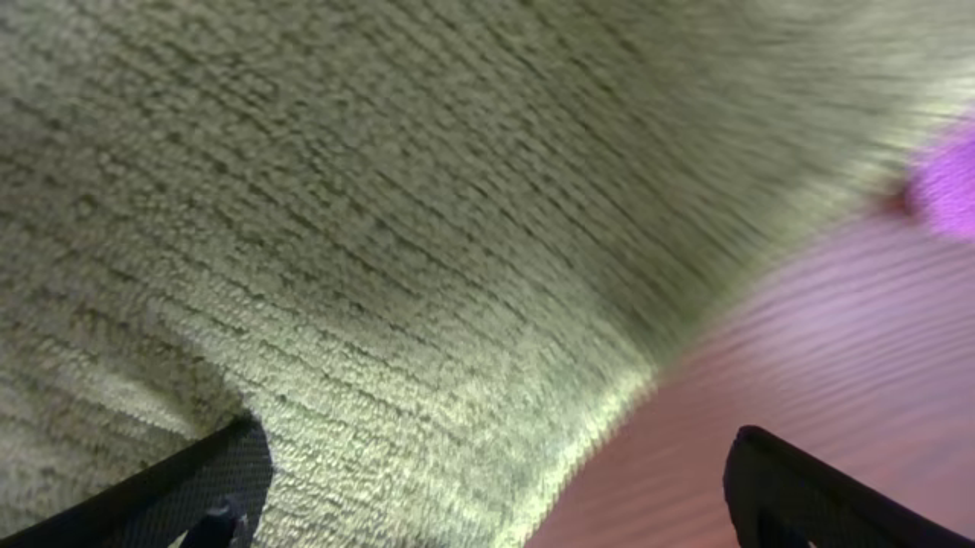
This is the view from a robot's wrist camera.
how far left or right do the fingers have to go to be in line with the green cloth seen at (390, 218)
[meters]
left by 0.017 meters
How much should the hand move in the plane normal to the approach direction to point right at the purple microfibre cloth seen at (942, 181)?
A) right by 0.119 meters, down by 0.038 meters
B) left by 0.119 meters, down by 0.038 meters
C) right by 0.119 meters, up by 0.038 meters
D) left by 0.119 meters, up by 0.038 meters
C
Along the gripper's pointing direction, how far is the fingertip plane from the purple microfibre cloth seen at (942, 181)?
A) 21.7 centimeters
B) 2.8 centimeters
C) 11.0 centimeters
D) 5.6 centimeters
D
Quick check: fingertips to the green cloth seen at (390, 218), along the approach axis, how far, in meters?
0.015 meters
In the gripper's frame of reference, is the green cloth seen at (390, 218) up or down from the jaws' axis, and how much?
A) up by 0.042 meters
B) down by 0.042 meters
A
